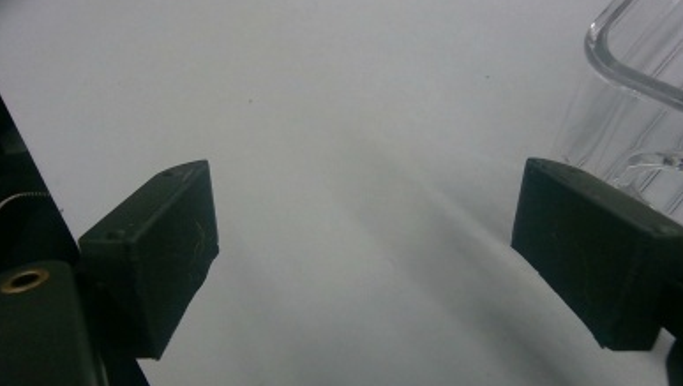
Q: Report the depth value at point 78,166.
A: Estimated at 21.2 centimetres.
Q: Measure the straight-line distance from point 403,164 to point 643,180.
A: It comes to 8.1 centimetres.
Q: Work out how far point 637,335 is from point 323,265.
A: approx 10.1 centimetres
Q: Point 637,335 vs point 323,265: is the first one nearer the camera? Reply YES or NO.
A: YES
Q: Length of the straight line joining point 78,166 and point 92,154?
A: Somewhere around 1.0 centimetres.
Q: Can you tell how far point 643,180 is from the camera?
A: The camera is 12.7 centimetres from point 643,180.
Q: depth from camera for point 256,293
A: About 15.5 centimetres.
